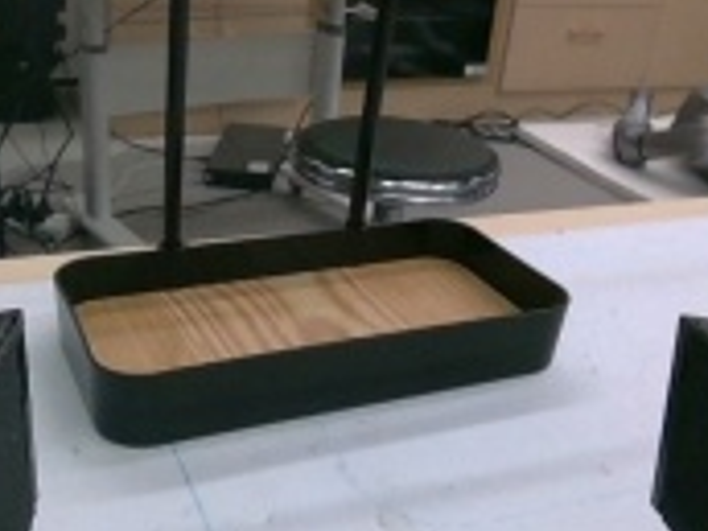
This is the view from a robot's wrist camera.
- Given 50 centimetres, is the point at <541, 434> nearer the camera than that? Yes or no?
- Yes.
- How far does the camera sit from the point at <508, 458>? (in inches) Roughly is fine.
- 13 inches.
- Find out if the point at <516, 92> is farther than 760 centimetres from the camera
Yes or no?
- No.
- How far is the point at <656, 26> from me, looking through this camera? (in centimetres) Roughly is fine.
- 318 centimetres.
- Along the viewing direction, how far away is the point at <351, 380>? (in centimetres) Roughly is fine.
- 34 centimetres.
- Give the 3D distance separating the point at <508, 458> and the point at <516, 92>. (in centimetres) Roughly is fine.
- 287 centimetres.
